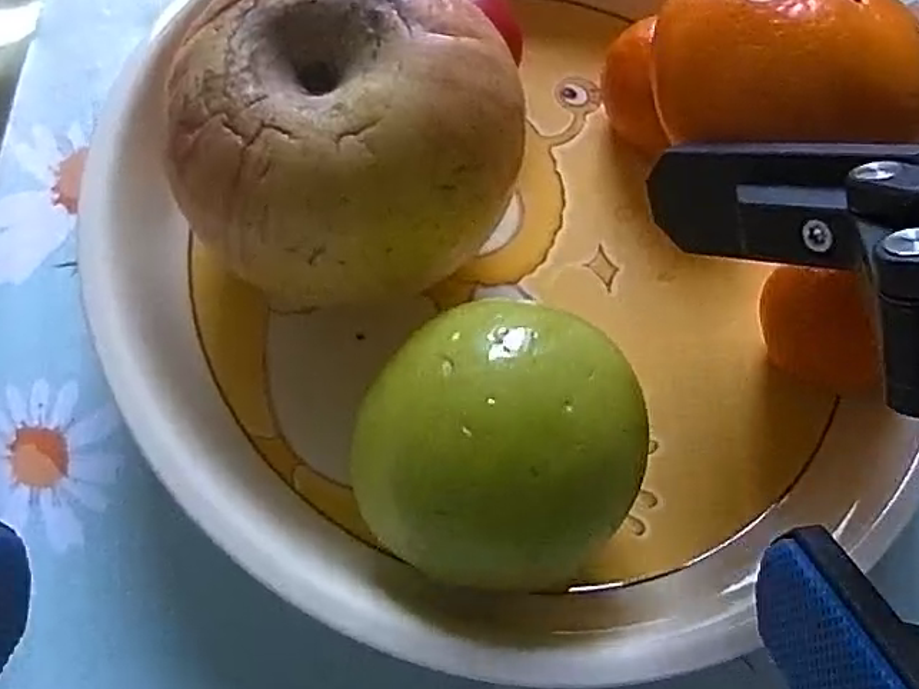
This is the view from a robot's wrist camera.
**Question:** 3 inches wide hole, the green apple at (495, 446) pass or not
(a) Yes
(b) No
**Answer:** a

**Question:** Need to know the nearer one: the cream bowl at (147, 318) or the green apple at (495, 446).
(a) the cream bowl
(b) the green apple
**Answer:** b

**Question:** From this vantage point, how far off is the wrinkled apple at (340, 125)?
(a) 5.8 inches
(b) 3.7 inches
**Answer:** a

